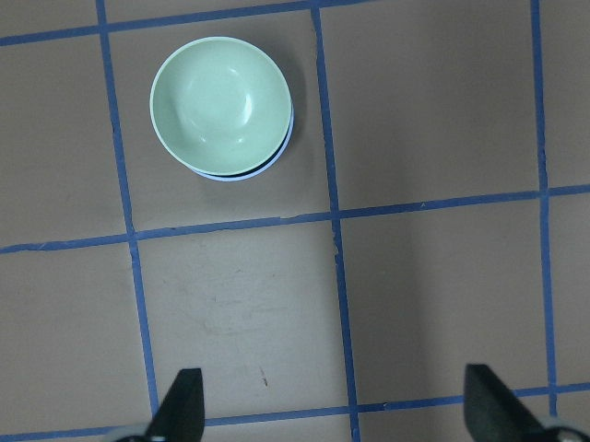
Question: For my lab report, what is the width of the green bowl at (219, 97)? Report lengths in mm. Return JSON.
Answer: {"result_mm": 141}

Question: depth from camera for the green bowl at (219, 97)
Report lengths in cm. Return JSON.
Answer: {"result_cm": 47.4}

